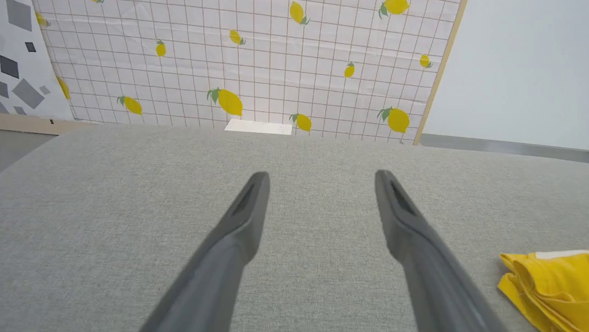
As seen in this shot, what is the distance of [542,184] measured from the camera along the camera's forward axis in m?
0.371

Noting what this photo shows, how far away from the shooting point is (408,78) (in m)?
0.849

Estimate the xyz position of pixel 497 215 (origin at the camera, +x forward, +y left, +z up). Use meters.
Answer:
(0.299, -0.240, -0.059)

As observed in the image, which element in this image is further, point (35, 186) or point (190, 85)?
point (190, 85)

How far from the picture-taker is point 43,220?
10.42 inches

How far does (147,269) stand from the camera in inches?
8.89

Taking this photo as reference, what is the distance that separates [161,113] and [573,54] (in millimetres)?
1578

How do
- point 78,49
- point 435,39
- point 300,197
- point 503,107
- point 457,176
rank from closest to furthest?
1. point 300,197
2. point 457,176
3. point 435,39
4. point 78,49
5. point 503,107

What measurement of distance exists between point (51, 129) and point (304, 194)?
1.179 m

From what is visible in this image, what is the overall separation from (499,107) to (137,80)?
139.3cm

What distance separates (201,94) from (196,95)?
15 mm

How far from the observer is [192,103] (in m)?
0.940

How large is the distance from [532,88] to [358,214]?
121.9 cm

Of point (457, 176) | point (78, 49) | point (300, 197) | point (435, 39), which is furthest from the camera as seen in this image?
point (78, 49)

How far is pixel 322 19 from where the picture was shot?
770mm

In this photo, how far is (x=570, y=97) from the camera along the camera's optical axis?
3.335 feet

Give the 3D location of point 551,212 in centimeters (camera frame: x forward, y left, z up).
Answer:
(31.2, -32.7, -5.9)

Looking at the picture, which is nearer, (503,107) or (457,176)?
(457,176)

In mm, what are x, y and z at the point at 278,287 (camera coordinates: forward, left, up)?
(218, 13, -97)

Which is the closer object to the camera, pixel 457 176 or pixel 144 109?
pixel 457 176

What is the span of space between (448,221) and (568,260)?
10.4 cm

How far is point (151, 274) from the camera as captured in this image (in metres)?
0.222

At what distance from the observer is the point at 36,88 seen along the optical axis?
936 millimetres
